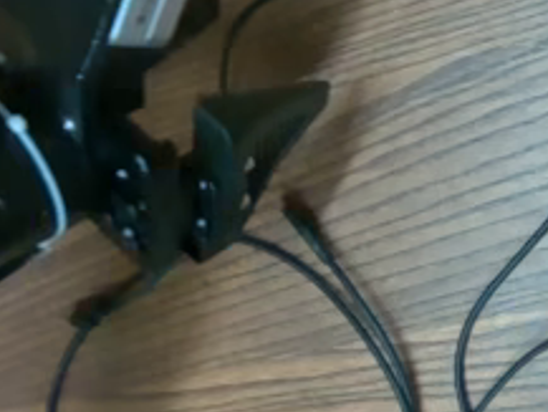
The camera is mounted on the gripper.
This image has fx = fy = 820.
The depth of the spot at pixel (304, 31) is 40.5 cm.
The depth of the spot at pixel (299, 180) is 41.3 cm.
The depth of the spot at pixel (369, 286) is 39.8 cm.
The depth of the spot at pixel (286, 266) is 41.9 cm.
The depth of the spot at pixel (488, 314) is 37.0 cm.
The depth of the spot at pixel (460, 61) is 36.9 cm.
